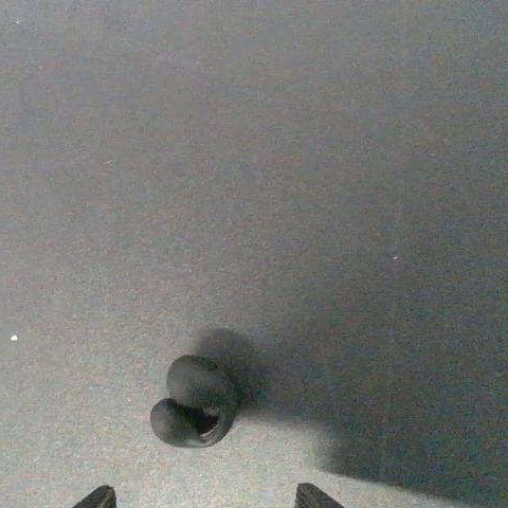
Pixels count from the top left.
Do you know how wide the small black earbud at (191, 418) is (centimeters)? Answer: About 2 cm.
